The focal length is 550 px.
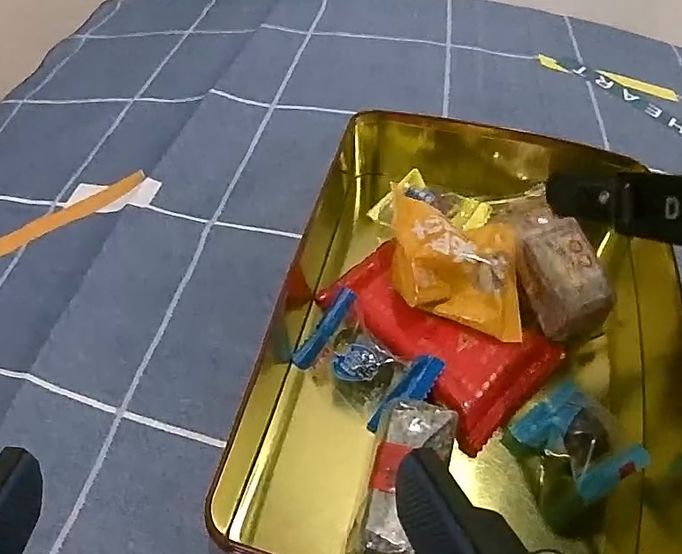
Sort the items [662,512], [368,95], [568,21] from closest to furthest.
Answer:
[662,512] < [368,95] < [568,21]

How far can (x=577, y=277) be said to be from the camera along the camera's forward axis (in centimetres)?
22.6

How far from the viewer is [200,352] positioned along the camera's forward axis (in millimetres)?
257

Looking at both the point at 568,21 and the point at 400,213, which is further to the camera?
the point at 568,21

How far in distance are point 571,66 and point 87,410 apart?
0.45 m

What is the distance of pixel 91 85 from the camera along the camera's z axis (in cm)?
43.0

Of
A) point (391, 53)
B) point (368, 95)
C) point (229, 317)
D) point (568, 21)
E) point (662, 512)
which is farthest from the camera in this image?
point (568, 21)

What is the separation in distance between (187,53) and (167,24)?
0.273ft

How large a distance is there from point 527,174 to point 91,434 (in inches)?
10.60

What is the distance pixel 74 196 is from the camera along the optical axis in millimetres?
334

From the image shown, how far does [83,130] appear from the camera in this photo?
1.266 ft

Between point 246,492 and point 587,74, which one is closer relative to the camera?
point 246,492

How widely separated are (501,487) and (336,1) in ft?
1.54

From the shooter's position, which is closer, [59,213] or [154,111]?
[59,213]

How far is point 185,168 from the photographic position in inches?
13.29

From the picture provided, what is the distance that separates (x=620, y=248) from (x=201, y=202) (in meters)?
0.25

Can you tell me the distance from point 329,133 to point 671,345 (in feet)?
0.82

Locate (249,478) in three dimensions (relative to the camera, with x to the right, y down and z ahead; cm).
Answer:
(-3.5, 8.1, 20.7)

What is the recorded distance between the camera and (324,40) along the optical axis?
45.1 centimetres

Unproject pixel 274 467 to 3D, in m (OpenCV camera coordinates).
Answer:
(-0.026, 0.080, 0.217)

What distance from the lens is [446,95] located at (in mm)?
390

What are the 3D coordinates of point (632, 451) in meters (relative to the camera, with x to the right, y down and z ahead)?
(0.125, 0.067, 0.195)

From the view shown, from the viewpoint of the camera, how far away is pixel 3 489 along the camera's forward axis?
76 millimetres
